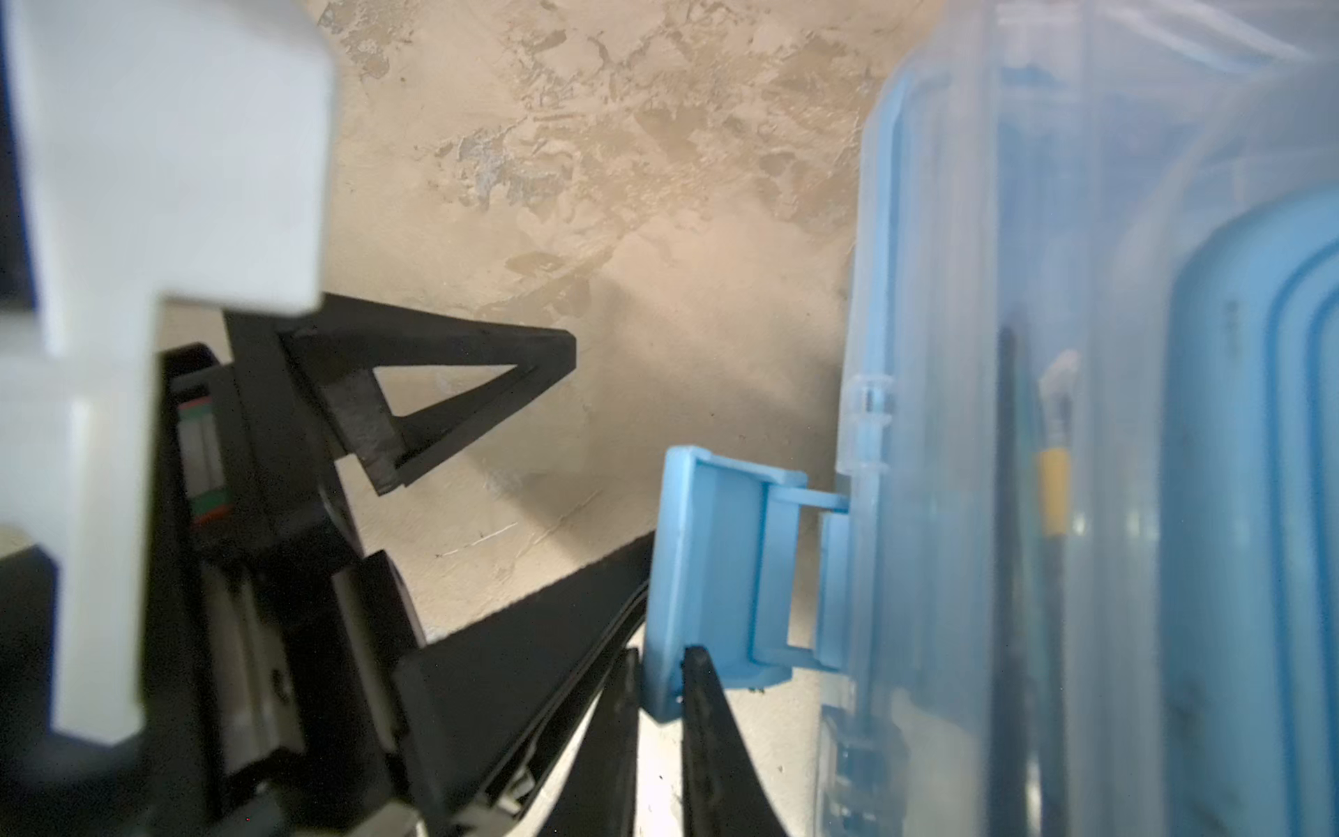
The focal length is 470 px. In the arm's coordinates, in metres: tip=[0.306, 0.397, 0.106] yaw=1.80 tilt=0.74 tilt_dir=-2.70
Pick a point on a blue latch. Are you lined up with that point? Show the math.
Blue latch: pixel (727, 530)
Where the gripper would land if it went straight down: (656, 682)
Offset right in the image: about 0.015 m
Offset up in the image: about 0.027 m
Image right, in the arm's axes = (cos(yaw), sin(yaw)) = (cos(1.80), sin(1.80)) = (-0.227, 0.974)
Image up, in the arm's axes = (-sin(yaw), cos(yaw)) = (-0.974, -0.227)
Move = offset right * image right + offset up * image up = 0.015 * (-0.227, 0.974) + 0.027 * (-0.974, -0.227) = (-0.030, 0.008) m
Target = tip + move = (0.306, 0.397) + (-0.030, 0.008) = (0.276, 0.405) m
Length of the move = sqrt((-0.030)^2 + 0.008^2) = 0.031 m
Lined up (within 0.02 m)? 0.031 >= 0.02, so no
